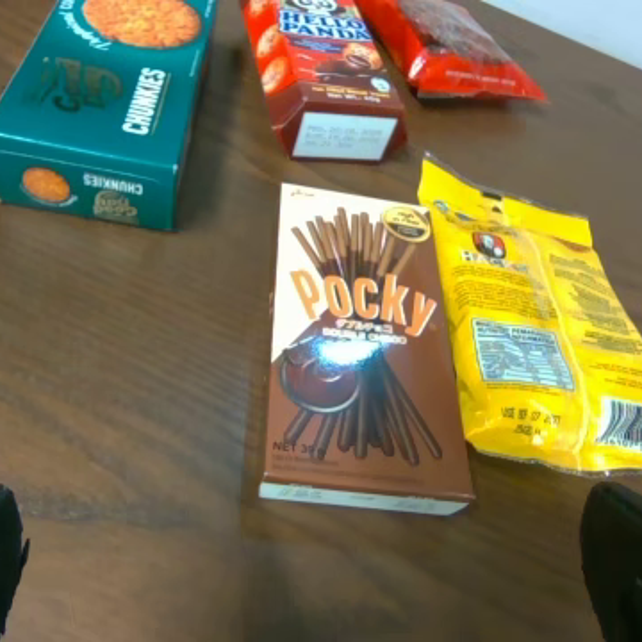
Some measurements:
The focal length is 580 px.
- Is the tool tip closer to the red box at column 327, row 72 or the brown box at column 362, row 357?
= brown box
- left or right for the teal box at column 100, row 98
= left
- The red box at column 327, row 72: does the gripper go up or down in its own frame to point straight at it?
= Up.
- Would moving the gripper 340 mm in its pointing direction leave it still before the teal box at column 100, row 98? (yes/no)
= No.
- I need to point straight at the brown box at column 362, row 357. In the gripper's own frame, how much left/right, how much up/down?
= 27 mm right, then 37 mm down.
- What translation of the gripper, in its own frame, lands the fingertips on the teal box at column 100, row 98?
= 86 mm left, then 54 mm up, then 199 mm forward.
